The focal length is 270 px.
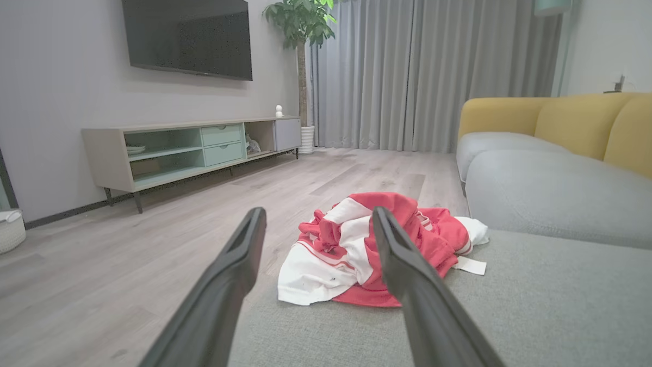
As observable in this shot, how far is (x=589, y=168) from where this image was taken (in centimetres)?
97.6

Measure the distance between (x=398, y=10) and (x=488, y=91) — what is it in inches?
59.32

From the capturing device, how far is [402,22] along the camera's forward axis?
342.3 cm

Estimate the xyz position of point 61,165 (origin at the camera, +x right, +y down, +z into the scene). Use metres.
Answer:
(-1.531, -0.110, 1.441)

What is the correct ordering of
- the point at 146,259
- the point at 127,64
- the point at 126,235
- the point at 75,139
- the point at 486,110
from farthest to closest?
the point at 486,110
the point at 127,64
the point at 75,139
the point at 126,235
the point at 146,259

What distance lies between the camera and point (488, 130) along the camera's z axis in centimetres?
260.1

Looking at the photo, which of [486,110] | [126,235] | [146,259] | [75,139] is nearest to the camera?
[146,259]

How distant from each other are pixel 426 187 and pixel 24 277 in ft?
7.462

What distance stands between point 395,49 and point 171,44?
2707 mm

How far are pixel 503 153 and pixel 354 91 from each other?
2.825 m

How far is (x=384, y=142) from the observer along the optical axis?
3860mm

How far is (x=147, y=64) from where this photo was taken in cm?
173.5

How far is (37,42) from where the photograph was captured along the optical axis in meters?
1.286

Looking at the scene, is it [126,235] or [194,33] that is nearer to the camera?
[126,235]

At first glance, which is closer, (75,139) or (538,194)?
(538,194)

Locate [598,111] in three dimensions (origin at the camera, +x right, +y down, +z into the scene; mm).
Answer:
(1472, -393, 1418)

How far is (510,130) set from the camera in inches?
98.49

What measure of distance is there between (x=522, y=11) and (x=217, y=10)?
3.203 metres

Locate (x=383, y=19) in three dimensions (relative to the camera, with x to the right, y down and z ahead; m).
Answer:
(0.734, -2.118, 3.498)

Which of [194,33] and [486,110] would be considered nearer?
[194,33]

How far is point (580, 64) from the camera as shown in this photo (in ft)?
7.706

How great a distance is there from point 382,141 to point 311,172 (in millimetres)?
1682

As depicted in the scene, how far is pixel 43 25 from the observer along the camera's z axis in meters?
1.299
